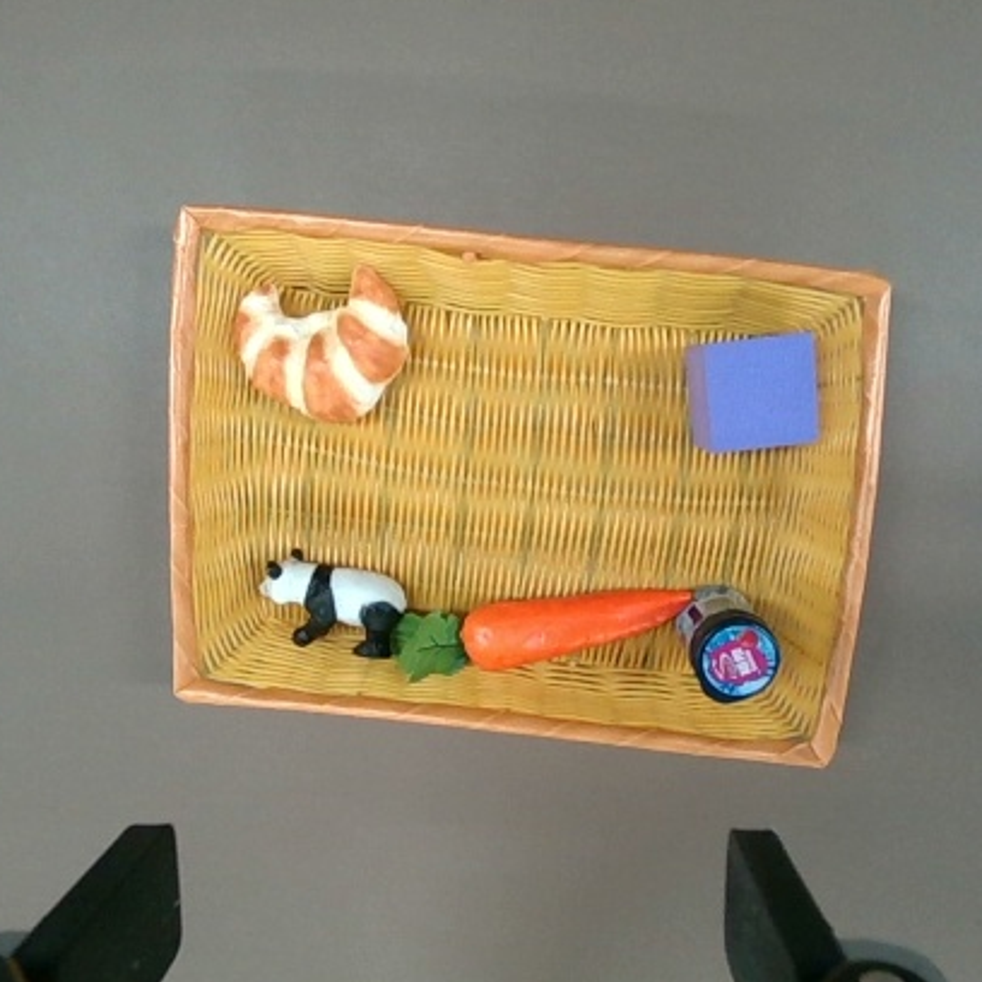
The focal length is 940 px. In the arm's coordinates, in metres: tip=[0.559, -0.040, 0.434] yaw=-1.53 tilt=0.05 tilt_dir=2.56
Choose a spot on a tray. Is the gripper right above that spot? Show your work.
Tray: at (530, 475)
Where the gripper would land: (513, 545)
Offset right in the picture ~ 0.011 m
Offset up in the picture ~ 0.045 m
Picture right, in the arm's axes = (cos(yaw), sin(yaw)) = (cos(-1.53), sin(-1.53)) = (0.041, -0.999)
Picture up, in the arm's axes = (-sin(yaw), cos(yaw)) = (0.999, 0.041)
Move = offset right * picture right + offset up * picture up = 0.011 * (0.041, -0.999) + 0.045 * (0.999, 0.041) = (0.045, -0.009) m
New position = tip + move = (0.559, -0.040) + (0.045, -0.009) = (0.604, -0.049) m
Distance to move = sqrt(0.045**2 + (-0.009)**2) = 0.046 m
Lined up (within 0.02 m)? 0.046 >= 0.02, so no
